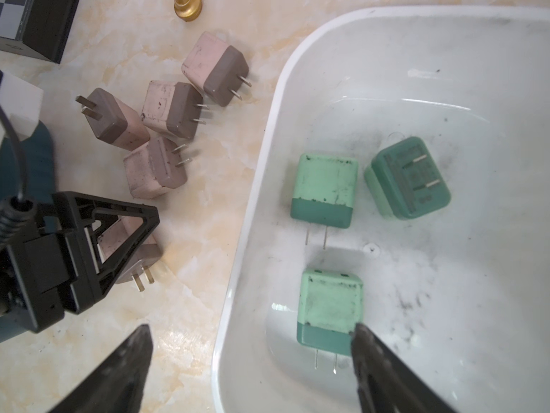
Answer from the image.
1. What does the arm have to do, in the gripper's frame, to bring its fingertips to the green plug at (407,186)?
It's 87 millimetres to the right, 38 millimetres up and 67 millimetres forward.
2. At what distance from the camera does the white plastic tub at (481,277) appear?
It's 162 millimetres away.
3. Side offset from my fingertips to the white plastic tub at (481,277)?
About 154 millimetres to the right.
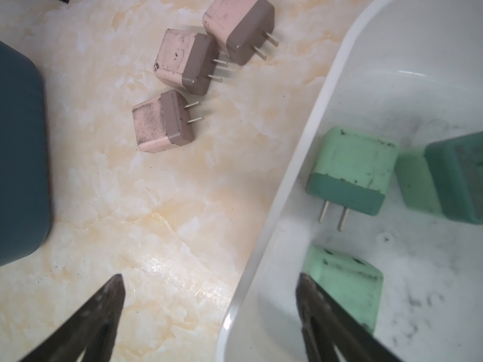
4. What does the arm have to do, in the gripper's frame, to bring its fingertips to the white plastic tub at (414,86)?
It's 145 millimetres to the right, 78 millimetres up and 97 millimetres forward.
5. At what distance from the camera does the green plug at (352,171) appear?
It's 129 millimetres away.
6. Side offset from my fingertips to the green plug at (352,171)?
About 88 millimetres to the right.
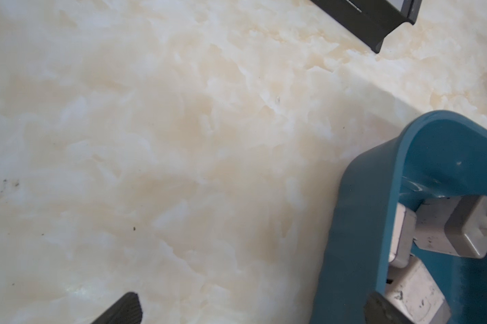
7. At what distance from the camera does the plug at (459,223) appear?
It's 145 millimetres away.
8. Side offset from my fingertips to the plug at (459,223)?
About 130 millimetres to the right.
